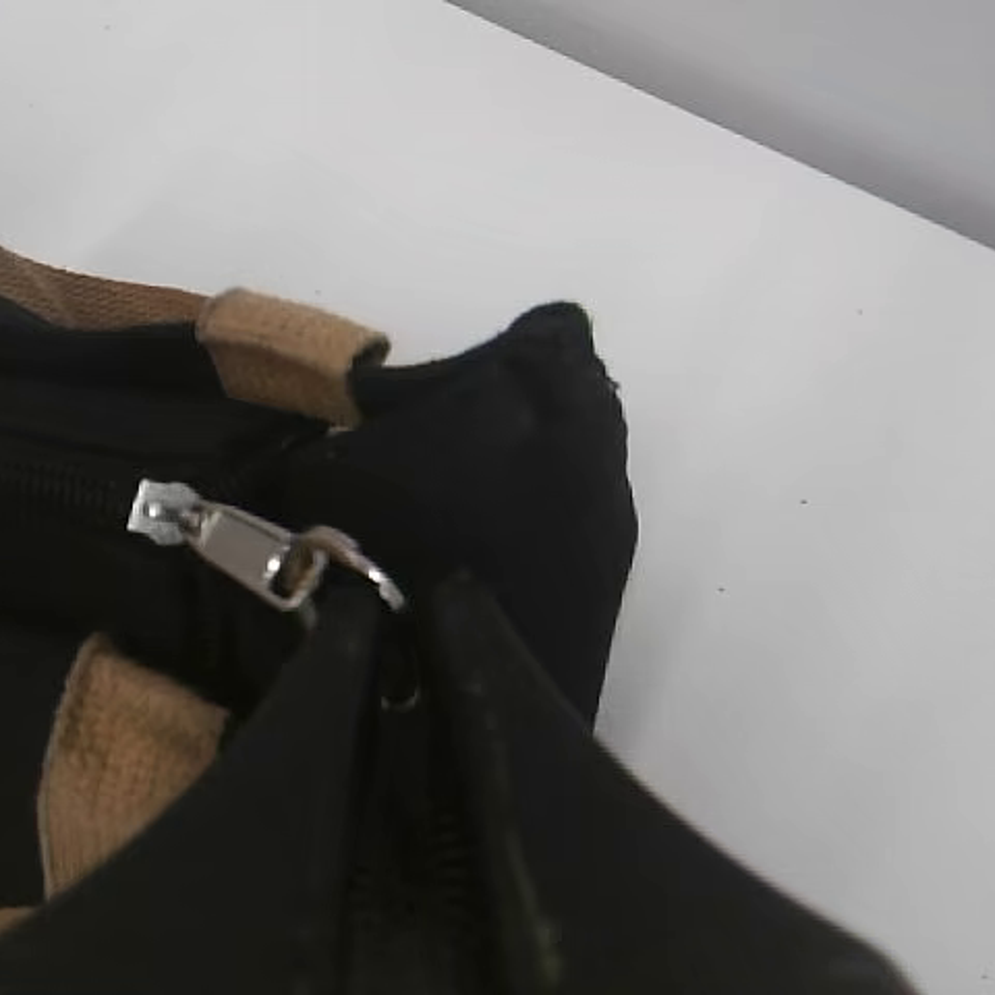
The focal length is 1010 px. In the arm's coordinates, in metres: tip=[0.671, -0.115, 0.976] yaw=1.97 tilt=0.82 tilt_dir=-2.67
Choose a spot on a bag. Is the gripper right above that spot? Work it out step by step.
Bag: pixel (311, 768)
Where the gripper would land: (448, 794)
Offset right in the picture ~ -0.005 m
Offset up in the picture ~ -0.015 m, ignoring height (the point only appears above the landing spot because of the viewpoint)
Picture right, in the arm's axes = (cos(yaw), sin(yaw)) = (cos(1.97), sin(1.97)) = (-0.389, 0.921)
Picture up, in the arm's axes = (-sin(yaw), cos(yaw)) = (-0.921, -0.389)
Move = offset right * picture right + offset up * picture up = -0.005 * (-0.389, 0.921) + (-0.015) * (-0.921, -0.389) = (0.016, 0.001) m
Goal = tip + move = (0.671, -0.115) + (0.016, 0.001) = (0.687, -0.114) m
Distance to move = sqrt(0.016**2 + 0.001**2) = 0.016 m
Lined up (within 0.02 m)? 0.016 < 0.02, so yes
